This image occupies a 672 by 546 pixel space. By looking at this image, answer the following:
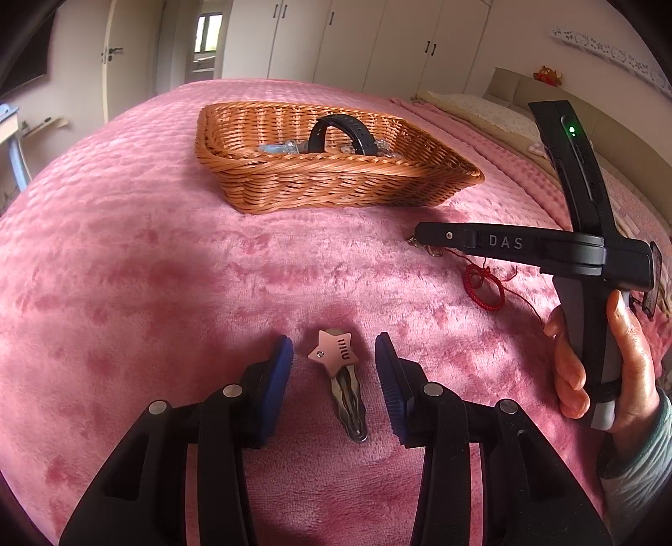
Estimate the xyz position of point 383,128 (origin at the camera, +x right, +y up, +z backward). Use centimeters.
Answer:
(7.1, 22.3, -33.6)

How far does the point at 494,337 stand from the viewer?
6.21 inches

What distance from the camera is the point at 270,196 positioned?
0.585ft

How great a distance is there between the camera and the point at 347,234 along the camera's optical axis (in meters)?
0.198

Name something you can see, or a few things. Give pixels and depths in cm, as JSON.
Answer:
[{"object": "pink star", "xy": [333, 350], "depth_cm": 12.0}, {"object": "pink bedspread", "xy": [147, 269], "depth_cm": 13.3}]

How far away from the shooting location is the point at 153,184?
194mm

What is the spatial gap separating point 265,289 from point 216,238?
5.7 centimetres

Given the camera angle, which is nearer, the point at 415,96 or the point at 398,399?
the point at 398,399

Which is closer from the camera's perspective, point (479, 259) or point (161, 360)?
point (161, 360)

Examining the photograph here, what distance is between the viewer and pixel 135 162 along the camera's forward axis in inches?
8.63

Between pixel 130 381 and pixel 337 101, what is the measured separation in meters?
0.872

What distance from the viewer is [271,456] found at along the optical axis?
0.085 meters

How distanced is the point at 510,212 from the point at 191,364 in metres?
0.478

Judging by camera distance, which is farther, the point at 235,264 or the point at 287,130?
the point at 287,130

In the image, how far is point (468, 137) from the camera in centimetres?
79.6

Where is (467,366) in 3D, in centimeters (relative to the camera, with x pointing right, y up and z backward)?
(8.0, -5.4, -13.6)

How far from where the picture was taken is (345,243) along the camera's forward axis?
7.50 inches

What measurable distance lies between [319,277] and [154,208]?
0.153m
